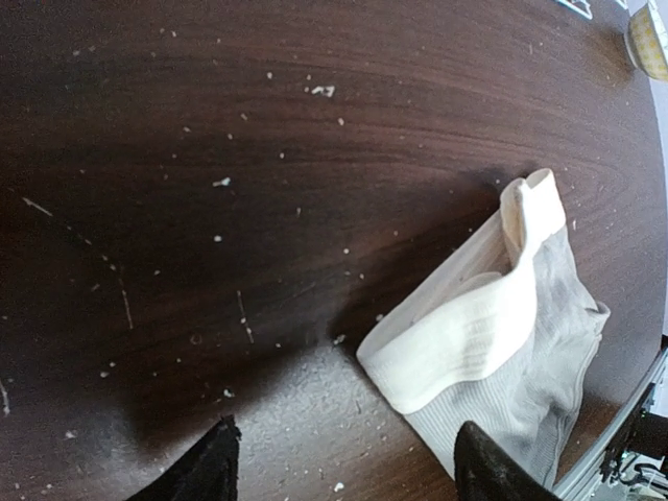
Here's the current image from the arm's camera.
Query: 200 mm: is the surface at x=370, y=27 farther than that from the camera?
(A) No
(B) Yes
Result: (A) No
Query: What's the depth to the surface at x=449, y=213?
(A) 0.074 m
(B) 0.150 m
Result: (B) 0.150 m
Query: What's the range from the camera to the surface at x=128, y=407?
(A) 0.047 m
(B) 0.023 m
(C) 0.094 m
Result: (C) 0.094 m
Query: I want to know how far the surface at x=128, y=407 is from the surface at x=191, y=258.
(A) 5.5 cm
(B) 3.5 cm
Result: (A) 5.5 cm
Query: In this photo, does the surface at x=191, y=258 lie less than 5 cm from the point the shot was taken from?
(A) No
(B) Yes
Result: (A) No
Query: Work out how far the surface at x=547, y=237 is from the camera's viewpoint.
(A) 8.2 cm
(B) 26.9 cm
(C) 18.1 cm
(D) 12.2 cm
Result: (C) 18.1 cm
